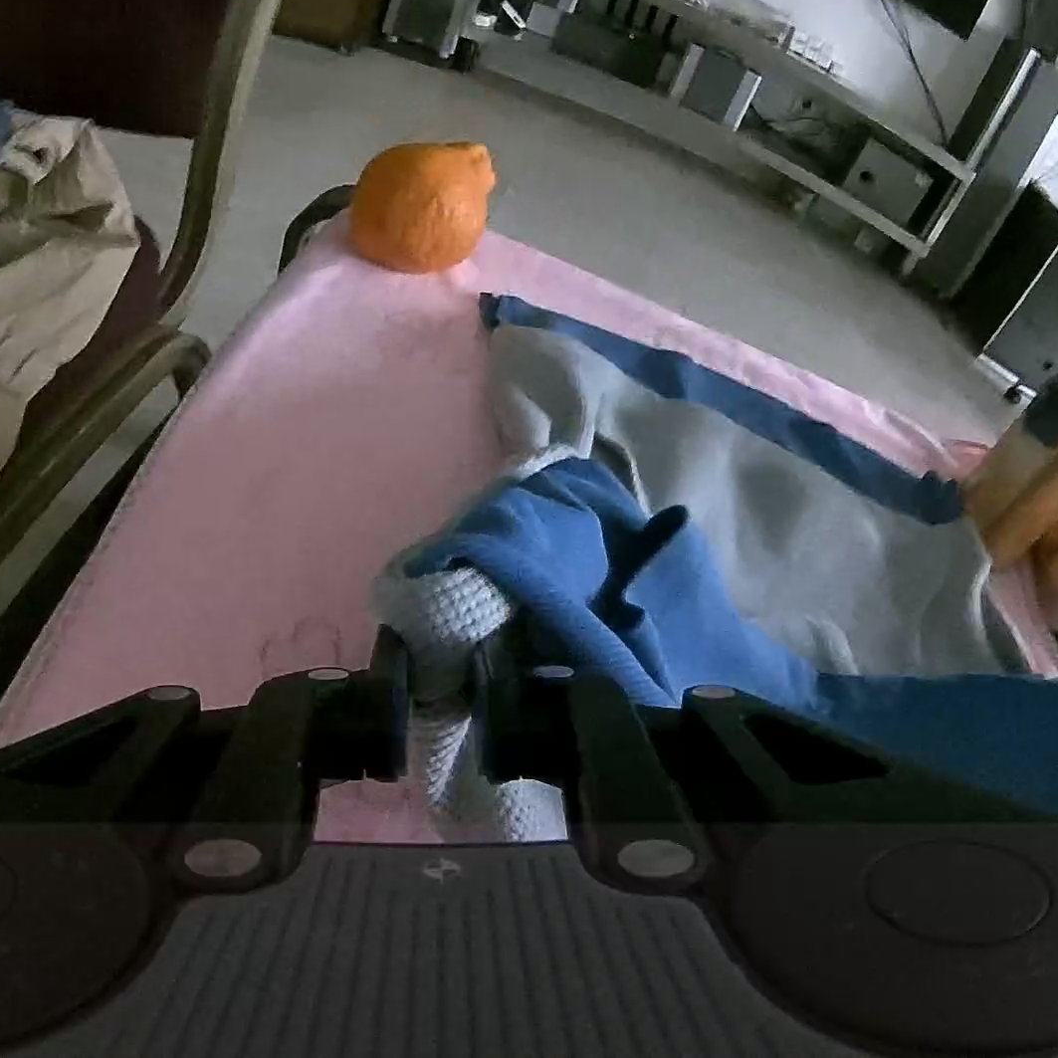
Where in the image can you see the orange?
x=424, y=208
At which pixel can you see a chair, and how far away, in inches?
x=61, y=64, 15.6 inches
